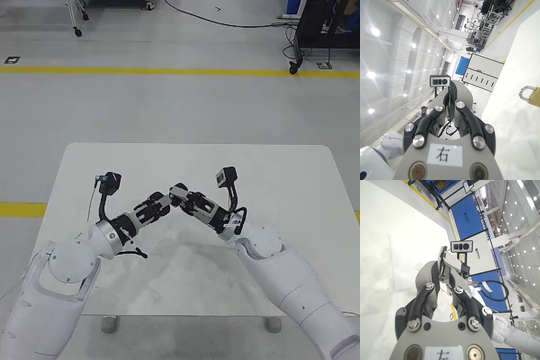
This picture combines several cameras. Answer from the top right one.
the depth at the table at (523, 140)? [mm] 217 millimetres.
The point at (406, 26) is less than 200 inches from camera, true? Yes.
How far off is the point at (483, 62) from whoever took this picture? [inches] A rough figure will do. 78 inches.
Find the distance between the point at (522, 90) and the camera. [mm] 200 millimetres.
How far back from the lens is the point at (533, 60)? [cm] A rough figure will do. 26 centimetres.
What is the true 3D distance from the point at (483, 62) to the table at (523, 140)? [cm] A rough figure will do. 204 centimetres.
